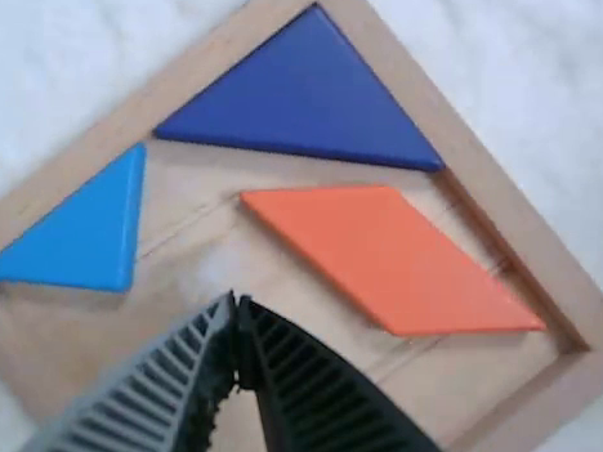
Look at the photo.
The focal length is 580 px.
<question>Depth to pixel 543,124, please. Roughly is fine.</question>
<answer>Pixel 543,124 sits about 14 cm away.</answer>
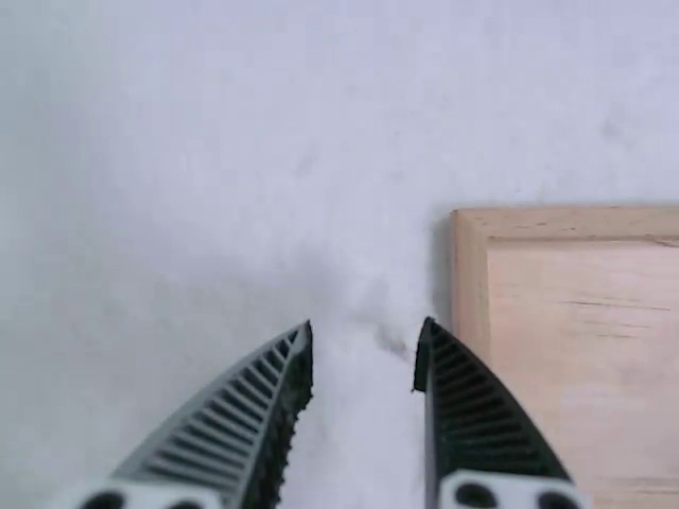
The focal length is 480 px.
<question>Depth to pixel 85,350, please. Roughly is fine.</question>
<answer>Pixel 85,350 sits about 15 cm away.</answer>
